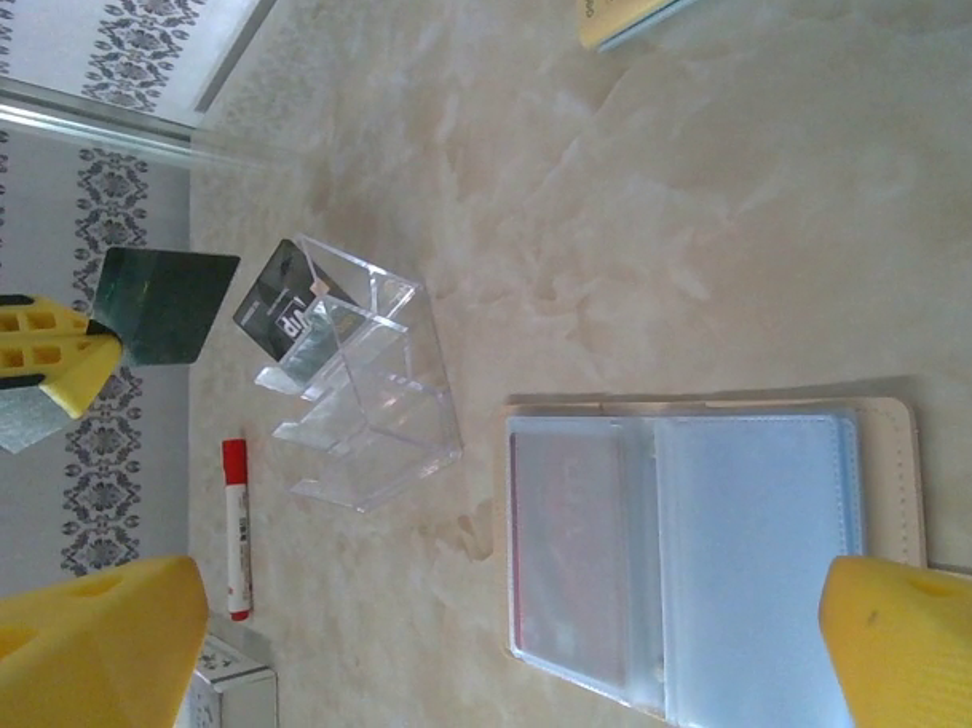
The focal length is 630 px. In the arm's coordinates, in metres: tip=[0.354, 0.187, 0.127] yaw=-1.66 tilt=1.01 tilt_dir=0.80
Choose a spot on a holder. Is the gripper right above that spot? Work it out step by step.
Holder: at (750, 554)
Where the gripper would land: (831, 517)
Error right in the picture ≈ -0.023 m
Error up in the picture ≈ -0.013 m
Picture right, in the arm's axes = (cos(yaw), sin(yaw)) = (cos(-1.66), sin(-1.66)) = (-0.089, -0.996)
Picture up, in the arm's axes = (-sin(yaw), cos(yaw)) = (0.996, -0.089)
Move = error right * picture right + error up * picture up = -0.023 * (-0.089, -0.996) + (-0.013) * (0.996, -0.089) = (-0.011, 0.024) m
Target = tip + move = (0.354, 0.187) + (-0.011, 0.024) = (0.343, 0.211) m
Length of the move = sqrt((-0.011)^2 + 0.024^2) = 0.026 m
Lined up (within 0.02 m)? 0.026 >= 0.02, so no
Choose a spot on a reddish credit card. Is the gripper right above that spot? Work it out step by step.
Reddish credit card: at (572, 545)
Where the gripper would land: (831, 517)
Error right in the picture ≈ -0.095 m
Error up in the picture ≈ -0.021 m
Picture right, in the arm's axes = (cos(yaw), sin(yaw)) = (cos(-1.66), sin(-1.66)) = (-0.089, -0.996)
Picture up, in the arm's axes = (-sin(yaw), cos(yaw)) = (0.996, -0.089)
Move = error right * picture right + error up * picture up = -0.095 * (-0.089, -0.996) + (-0.021) * (0.996, -0.089) = (-0.012, 0.096) m
Target = tip + move = (0.354, 0.187) + (-0.012, 0.096) = (0.342, 0.283) m
Length of the move = sqrt((-0.012)^2 + 0.096^2) = 0.097 m
Lined up (within 0.02 m)? 0.097 >= 0.02, so no
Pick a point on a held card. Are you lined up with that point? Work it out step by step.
Held card: at (163, 304)
Where the gripper would land: (831, 517)
Error right in the picture ≈ -0.240 m
Error up in the picture ≈ 0.079 m
Picture right, in the arm's axes = (cos(yaw), sin(yaw)) = (cos(-1.66), sin(-1.66)) = (-0.089, -0.996)
Picture up, in the arm's axes = (-sin(yaw), cos(yaw)) = (0.996, -0.089)
Move = error right * picture right + error up * picture up = -0.240 * (-0.089, -0.996) + 0.079 * (0.996, -0.089) = (0.100, 0.232) m
Target = tip + move = (0.354, 0.187) + (0.100, 0.232) = (0.454, 0.419) m
Length of the move = sqrt(0.100^2 + 0.232^2) = 0.253 m
Lined up (within 0.02 m)? 0.253 >= 0.02, so no
